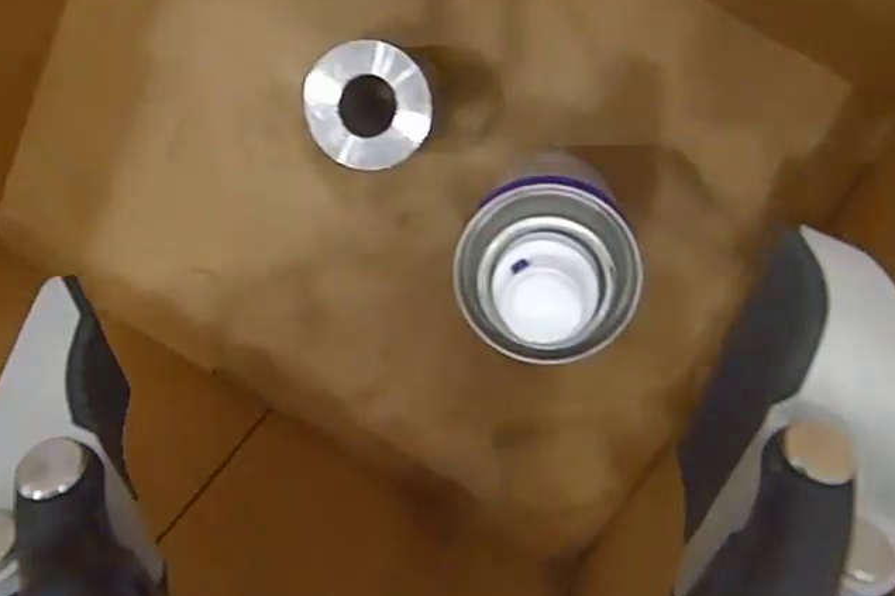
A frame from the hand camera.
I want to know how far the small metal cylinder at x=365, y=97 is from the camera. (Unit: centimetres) Close to 22.8 centimetres.
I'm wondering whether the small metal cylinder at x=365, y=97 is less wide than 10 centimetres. Yes.
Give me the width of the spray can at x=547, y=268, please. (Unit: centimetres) roughly 4.4 centimetres
